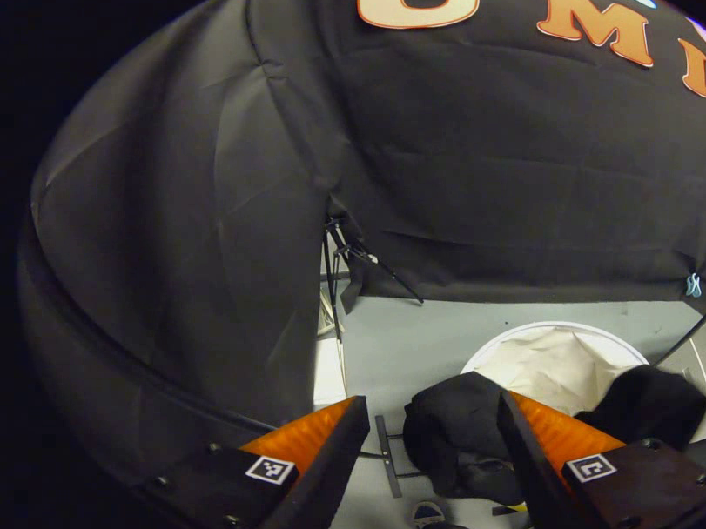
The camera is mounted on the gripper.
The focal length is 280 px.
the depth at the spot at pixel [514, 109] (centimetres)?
52.6cm.
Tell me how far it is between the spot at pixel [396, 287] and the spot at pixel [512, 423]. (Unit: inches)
45.7in.
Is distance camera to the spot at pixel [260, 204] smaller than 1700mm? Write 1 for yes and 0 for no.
1
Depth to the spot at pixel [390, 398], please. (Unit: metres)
0.949m.
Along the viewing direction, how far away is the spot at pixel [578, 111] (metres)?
0.444m.
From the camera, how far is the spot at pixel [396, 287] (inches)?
49.1in.
